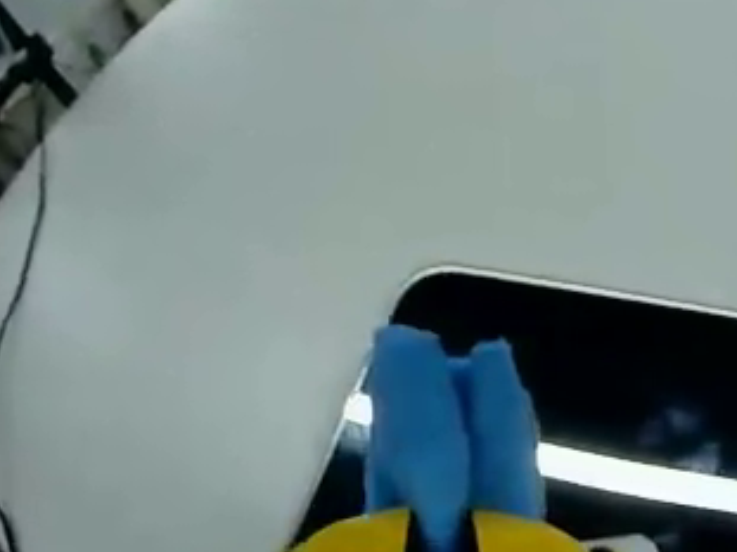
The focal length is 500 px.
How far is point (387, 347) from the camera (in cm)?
12.3
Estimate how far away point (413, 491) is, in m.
0.10
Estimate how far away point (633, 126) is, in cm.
18.8
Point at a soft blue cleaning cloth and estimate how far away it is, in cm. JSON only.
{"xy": [453, 420], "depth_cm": 11.2}
